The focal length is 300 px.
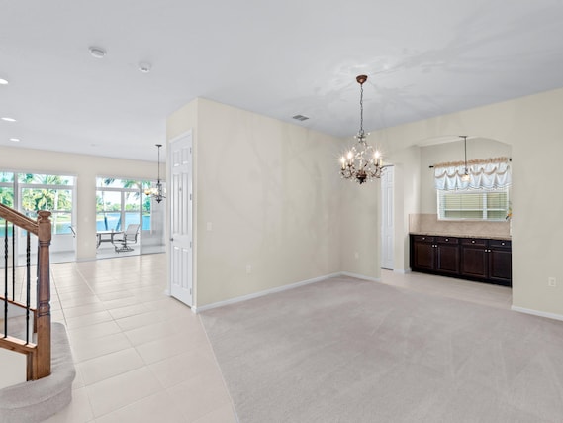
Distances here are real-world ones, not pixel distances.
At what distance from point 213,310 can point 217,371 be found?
1.59m

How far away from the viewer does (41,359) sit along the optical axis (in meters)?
2.17

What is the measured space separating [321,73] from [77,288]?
17.2 feet

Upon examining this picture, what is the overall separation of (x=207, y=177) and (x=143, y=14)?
208 cm

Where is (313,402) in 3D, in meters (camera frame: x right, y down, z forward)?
(0.23, 1.37, 2.11)

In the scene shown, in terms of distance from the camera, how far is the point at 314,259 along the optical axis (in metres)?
5.62

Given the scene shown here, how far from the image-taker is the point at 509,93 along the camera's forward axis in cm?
384

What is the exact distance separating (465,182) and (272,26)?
17.8ft

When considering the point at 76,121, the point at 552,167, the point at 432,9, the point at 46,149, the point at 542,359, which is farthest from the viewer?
the point at 46,149

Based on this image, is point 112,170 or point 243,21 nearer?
point 243,21

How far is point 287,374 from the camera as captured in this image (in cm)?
247

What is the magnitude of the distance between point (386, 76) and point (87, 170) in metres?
7.93

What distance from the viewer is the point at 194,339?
3.18 m

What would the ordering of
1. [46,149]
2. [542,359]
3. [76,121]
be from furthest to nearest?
1. [46,149]
2. [76,121]
3. [542,359]

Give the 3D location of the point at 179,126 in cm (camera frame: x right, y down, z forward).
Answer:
(-155, -130, 452)

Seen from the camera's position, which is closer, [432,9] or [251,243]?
[432,9]

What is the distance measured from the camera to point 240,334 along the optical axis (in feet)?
10.8

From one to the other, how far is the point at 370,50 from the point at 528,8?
3.93 ft

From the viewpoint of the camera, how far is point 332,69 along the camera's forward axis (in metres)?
3.24

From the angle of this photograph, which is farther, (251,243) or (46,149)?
(46,149)

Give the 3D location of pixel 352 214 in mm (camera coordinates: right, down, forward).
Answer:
(1469, 61, 6052)

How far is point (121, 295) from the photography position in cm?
474

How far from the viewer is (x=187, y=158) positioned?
4267mm
